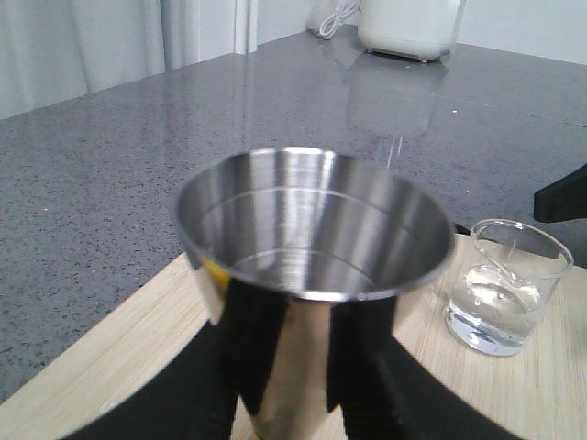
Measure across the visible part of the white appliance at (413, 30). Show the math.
True size ≈ 20.3 cm
Edges: (358, 30), (457, 30)
Size in pixels = 457 - 358 = 99 px
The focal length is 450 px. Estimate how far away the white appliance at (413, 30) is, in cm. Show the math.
Depth = focal length · true size / size in pixels = 450 · 20.3 / 99 = 92.3 cm
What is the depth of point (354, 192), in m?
0.094
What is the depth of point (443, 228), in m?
0.076
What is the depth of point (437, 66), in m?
0.952
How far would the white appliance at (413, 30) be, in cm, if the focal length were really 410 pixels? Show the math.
Depth = focal length · true size / size in pixels = 410 · 20.3 / 99 = 84.1 cm
